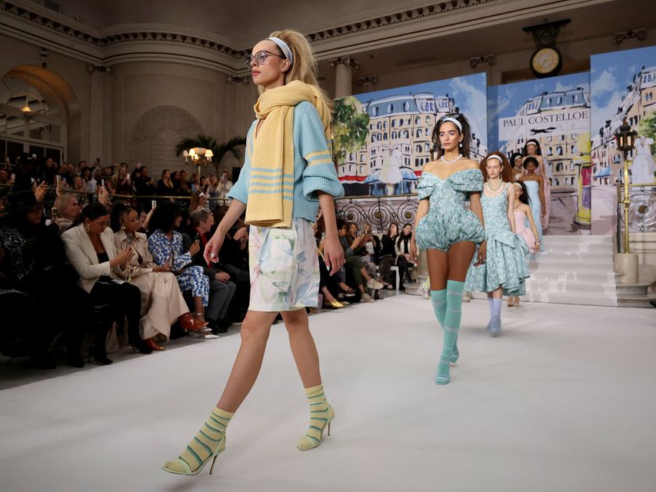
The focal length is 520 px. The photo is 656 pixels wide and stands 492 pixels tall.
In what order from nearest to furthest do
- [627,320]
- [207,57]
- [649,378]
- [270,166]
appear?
[270,166]
[649,378]
[627,320]
[207,57]

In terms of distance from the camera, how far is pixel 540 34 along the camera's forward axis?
13.9 meters

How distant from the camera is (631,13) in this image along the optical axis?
1313cm

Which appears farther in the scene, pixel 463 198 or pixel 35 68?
pixel 35 68

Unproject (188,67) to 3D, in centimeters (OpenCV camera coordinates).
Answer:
(-436, -560, 1611)

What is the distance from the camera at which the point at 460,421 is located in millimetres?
2389

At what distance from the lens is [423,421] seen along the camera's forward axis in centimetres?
238

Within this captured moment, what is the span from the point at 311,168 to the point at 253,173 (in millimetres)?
220

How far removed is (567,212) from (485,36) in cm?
542

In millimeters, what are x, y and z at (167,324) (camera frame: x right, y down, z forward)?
(-1276, 626, 4081)

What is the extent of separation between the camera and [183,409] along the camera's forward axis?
257 centimetres

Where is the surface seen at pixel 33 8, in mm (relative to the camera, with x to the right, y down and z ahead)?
(-7774, -6261, 13540)

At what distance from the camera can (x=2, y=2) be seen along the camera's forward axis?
12905 millimetres

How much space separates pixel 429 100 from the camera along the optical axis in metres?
13.0

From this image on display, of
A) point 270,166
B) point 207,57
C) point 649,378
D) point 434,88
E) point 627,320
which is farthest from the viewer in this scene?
point 207,57

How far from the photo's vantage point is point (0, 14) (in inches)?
511

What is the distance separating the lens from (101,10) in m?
15.5

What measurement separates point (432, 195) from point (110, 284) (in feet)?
7.92

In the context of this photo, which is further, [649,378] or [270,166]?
[649,378]

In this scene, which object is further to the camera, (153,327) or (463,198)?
(153,327)

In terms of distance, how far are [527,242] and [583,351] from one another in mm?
3211

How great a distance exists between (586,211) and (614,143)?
1.99m

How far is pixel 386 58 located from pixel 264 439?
15.5 metres
